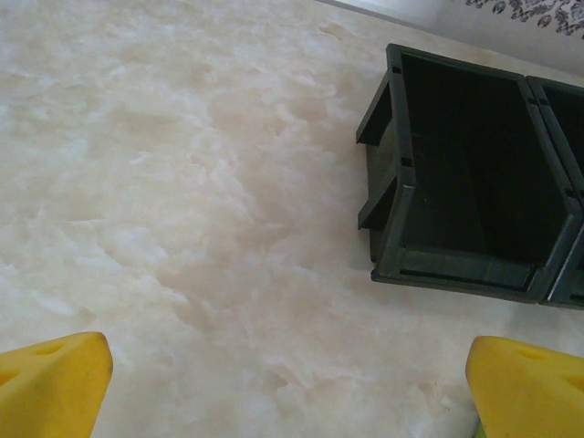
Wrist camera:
Prompt: Point <329, 382> nearer to the lens than the black bin seen at <470, 220>?
Response: Yes.

Prompt: Give the depth of point <219, 182> relative to the camera.
Response: Approximately 28 cm.

Prompt: Give me the direct distance from the black bin seen at <470, 220> to point <560, 313>.
Response: Approximately 10 cm.

Prompt: Measure point <136, 244> to point <582, 270>, straight line.
Response: Approximately 31 cm.

